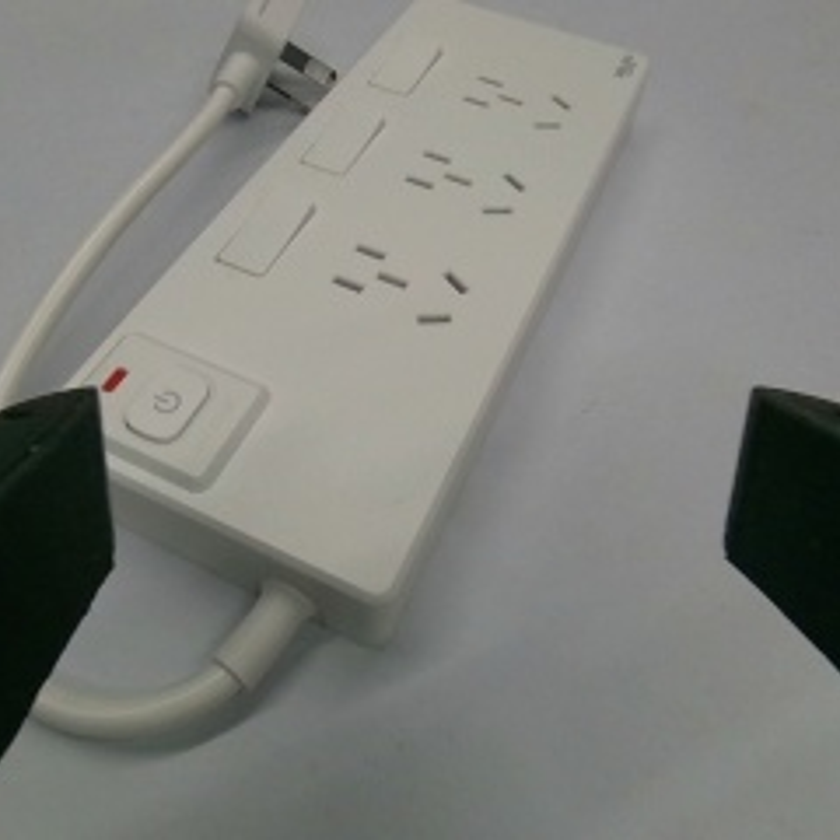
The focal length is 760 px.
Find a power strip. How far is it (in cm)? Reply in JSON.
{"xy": [302, 369], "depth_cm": 17.2}
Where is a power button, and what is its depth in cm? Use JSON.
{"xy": [166, 404], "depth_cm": 16.1}
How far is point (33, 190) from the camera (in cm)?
23.7
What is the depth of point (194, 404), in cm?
16.2
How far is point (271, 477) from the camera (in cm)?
15.6
